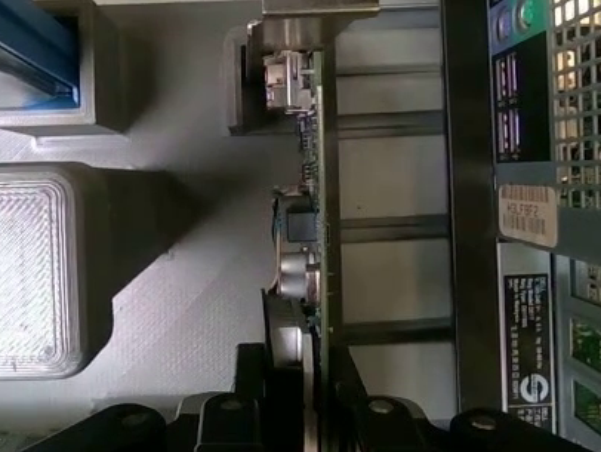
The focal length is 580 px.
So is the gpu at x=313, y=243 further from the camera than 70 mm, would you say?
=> Yes.
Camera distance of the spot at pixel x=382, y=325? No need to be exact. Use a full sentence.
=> From where the picture was taken, the spot at pixel x=382, y=325 is about 224 mm away.
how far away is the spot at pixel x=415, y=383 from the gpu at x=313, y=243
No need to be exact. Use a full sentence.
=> From the gpu at x=313, y=243 to the spot at pixel x=415, y=383 it is 106 mm.
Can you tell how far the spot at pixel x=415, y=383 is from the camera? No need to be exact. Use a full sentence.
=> The depth at the spot at pixel x=415, y=383 is 226 mm.
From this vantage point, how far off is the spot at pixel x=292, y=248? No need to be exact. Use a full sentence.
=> From the look of it, the spot at pixel x=292, y=248 is 149 mm from the camera.
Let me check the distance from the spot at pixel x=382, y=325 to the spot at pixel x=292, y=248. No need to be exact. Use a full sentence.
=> The segment joining the spot at pixel x=382, y=325 and the spot at pixel x=292, y=248 has a length of 88 mm.
